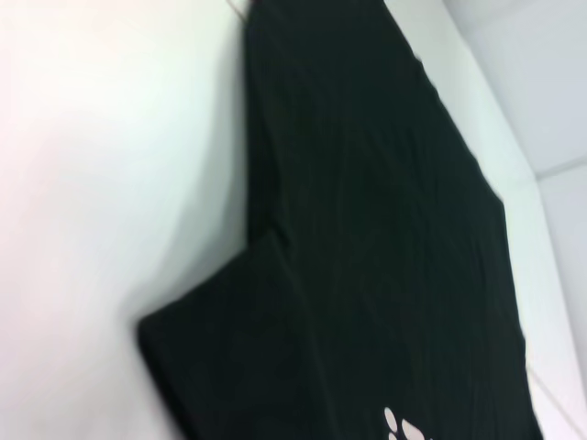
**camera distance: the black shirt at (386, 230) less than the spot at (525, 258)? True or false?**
true

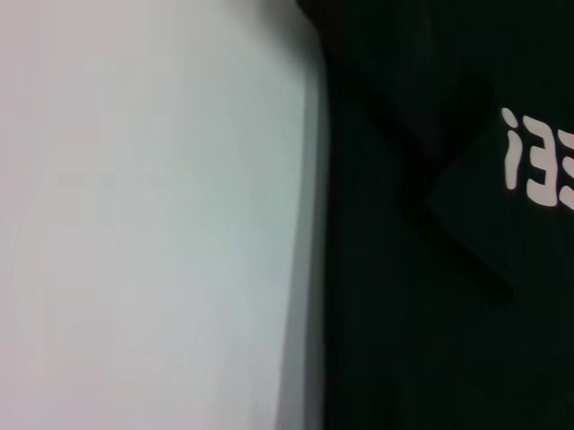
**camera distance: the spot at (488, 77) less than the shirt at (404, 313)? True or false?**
false

